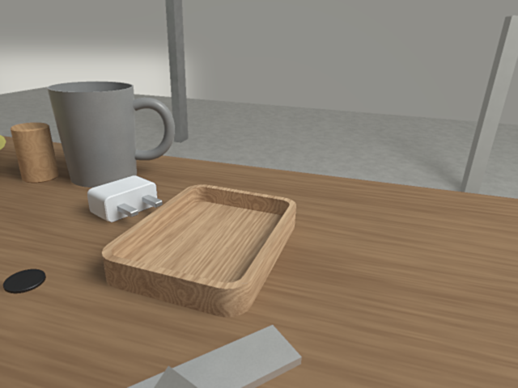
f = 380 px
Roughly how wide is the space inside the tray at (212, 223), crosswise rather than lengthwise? 8.0 cm.
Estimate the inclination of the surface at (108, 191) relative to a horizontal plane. 1°.
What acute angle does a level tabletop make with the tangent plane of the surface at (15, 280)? 0°.
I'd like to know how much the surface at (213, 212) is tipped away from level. 0°.
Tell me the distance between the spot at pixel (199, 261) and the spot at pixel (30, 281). 9.5 cm.
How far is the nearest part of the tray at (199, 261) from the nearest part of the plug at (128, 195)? 1.1 cm.
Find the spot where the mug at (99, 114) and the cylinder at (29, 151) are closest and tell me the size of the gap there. 0.9 cm.
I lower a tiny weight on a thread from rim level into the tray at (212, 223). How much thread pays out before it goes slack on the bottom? 1.3 cm.
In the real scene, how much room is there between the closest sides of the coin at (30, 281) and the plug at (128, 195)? 6.4 cm.
